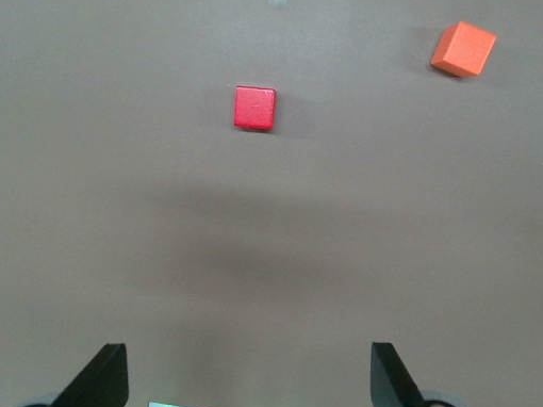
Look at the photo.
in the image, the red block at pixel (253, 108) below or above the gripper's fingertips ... above
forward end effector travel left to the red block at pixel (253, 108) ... 36.5 cm
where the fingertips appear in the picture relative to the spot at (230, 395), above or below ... above
